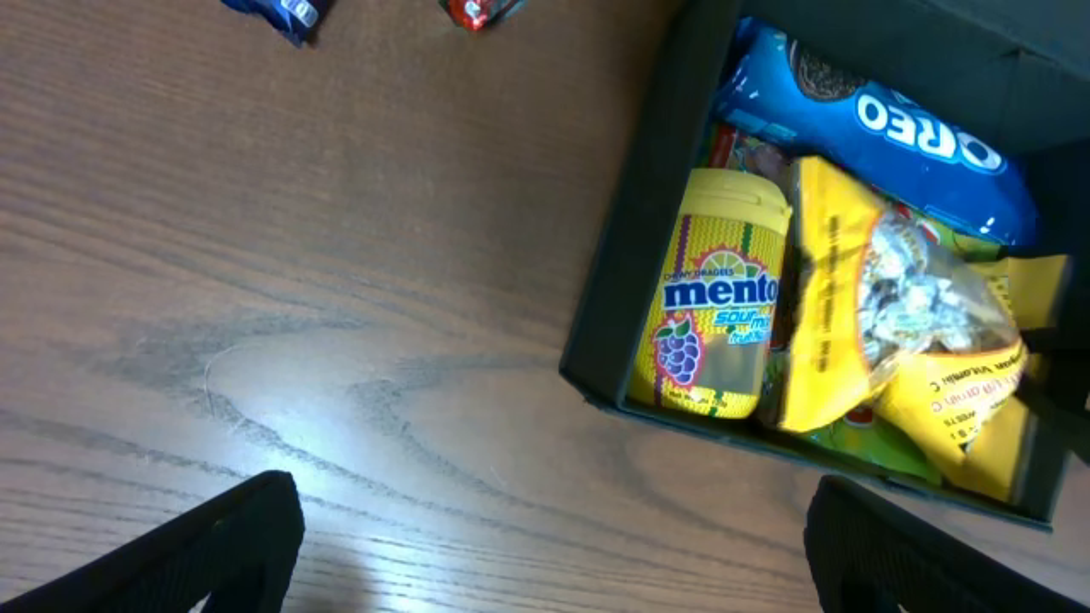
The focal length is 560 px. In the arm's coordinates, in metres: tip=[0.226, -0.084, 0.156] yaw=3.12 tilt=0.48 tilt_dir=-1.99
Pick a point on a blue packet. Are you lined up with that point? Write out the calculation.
Blue packet: pixel (820, 111)
Spot straight below the gripper: (476, 372)
Error right in the image ≈ 0.142 m
Error up in the image ≈ 0.117 m
Image right, in the arm's axes = (cos(yaw), sin(yaw)) = (cos(3.12), sin(3.12)) = (-1.000, 0.022)
Image up, in the arm's axes = (-sin(yaw), cos(yaw)) = (-0.022, -1.000)
Move = error right × image right + error up × image up = 0.142 × (-1.000, 0.022) + 0.117 × (-0.022, -1.000) = (-0.145, -0.114) m
Goal = tip + move = (0.226, -0.084) + (-0.145, -0.114) = (0.081, -0.198) m
Distance to move = √((-0.145)² + (-0.114)²) = 0.184 m
Lined up (within 0.02 m)? 0.184 ≥ 0.02, so no
